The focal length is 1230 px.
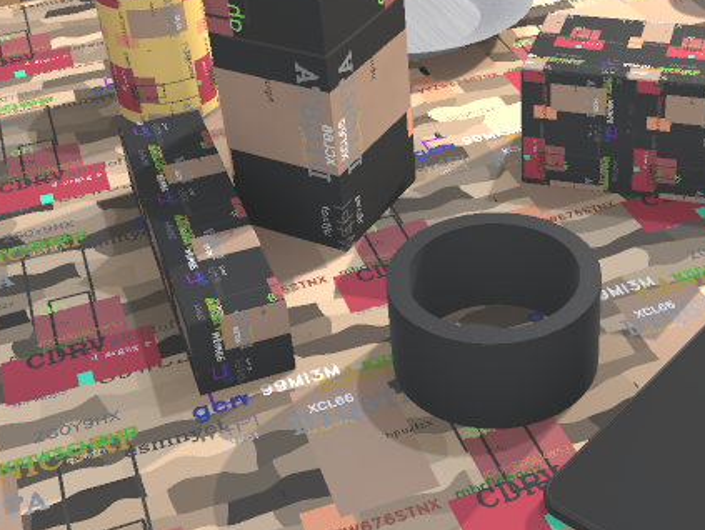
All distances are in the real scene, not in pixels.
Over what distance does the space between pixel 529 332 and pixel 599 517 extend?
0.260ft

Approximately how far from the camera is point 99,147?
746 mm

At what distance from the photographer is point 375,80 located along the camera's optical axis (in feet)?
2.031

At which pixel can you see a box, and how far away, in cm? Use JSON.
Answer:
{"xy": [207, 254], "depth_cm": 57.8}

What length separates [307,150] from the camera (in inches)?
24.12

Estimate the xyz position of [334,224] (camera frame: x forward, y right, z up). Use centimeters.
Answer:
(63.2, -0.9, 2.1)

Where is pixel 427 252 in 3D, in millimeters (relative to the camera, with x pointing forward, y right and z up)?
(561, 34, 6)

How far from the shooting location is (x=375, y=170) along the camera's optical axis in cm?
64.4

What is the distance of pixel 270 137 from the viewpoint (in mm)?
621

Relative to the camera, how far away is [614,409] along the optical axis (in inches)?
20.88

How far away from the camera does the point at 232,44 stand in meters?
0.599

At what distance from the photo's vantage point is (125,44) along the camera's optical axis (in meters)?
0.725
